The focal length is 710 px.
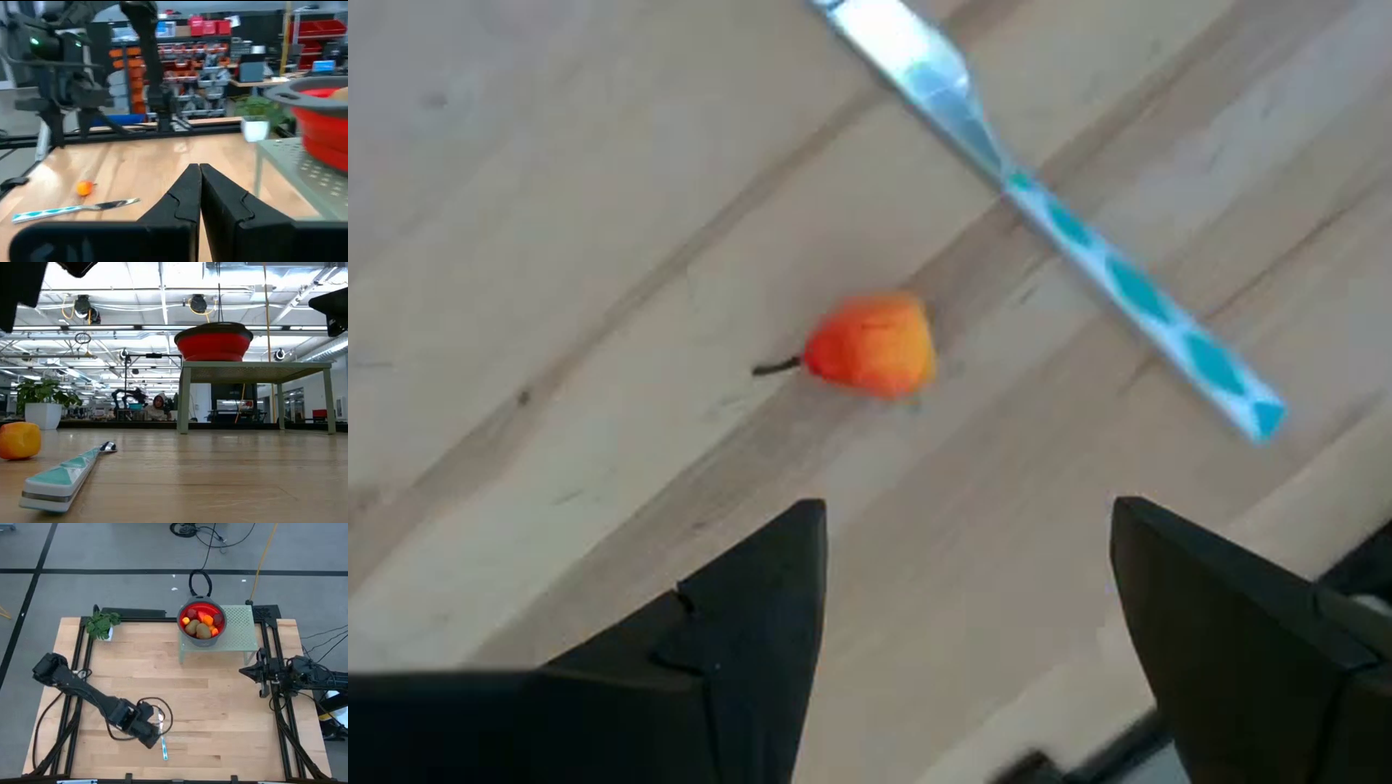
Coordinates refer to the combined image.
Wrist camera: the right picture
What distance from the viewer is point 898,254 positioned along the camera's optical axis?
0.203m

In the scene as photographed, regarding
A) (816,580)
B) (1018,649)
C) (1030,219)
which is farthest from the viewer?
(1018,649)

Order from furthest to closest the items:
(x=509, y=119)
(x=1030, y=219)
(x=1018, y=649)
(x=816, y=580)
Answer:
(x=1018, y=649)
(x=1030, y=219)
(x=509, y=119)
(x=816, y=580)

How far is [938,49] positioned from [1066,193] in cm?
5.4

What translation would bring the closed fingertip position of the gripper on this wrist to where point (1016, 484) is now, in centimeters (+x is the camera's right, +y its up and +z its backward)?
(3.3, -1.0, -12.0)

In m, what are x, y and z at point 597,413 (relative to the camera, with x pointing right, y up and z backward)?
(-0.078, -0.006, -0.206)

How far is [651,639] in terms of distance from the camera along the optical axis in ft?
0.212

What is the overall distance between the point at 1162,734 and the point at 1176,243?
18.9cm

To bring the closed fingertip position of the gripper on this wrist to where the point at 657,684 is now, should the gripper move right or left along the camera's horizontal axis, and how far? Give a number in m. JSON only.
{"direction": "left", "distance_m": 0.031}

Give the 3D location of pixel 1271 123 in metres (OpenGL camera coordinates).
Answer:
(0.120, 0.081, -0.205)

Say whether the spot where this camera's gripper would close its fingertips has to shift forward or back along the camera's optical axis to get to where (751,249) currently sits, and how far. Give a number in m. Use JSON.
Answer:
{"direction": "forward", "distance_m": 0.089}

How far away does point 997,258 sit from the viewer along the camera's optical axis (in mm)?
207

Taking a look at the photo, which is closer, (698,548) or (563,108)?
(563,108)

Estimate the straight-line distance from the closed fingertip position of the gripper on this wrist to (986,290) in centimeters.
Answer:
11.4

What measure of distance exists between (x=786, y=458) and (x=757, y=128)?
9.5cm

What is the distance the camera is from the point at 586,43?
0.180m

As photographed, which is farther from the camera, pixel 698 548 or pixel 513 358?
pixel 698 548

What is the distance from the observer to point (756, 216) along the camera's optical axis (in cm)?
19.6

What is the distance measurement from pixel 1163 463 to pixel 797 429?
123mm

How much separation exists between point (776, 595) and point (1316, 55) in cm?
22.5

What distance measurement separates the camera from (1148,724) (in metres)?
0.264

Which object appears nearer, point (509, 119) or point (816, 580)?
point (816, 580)

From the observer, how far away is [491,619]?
21.9 centimetres

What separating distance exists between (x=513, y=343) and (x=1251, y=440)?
23.4cm

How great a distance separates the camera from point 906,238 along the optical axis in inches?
7.96

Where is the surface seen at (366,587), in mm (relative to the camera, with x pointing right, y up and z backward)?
(-148, -57, -211)

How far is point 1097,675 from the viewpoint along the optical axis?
0.834 feet
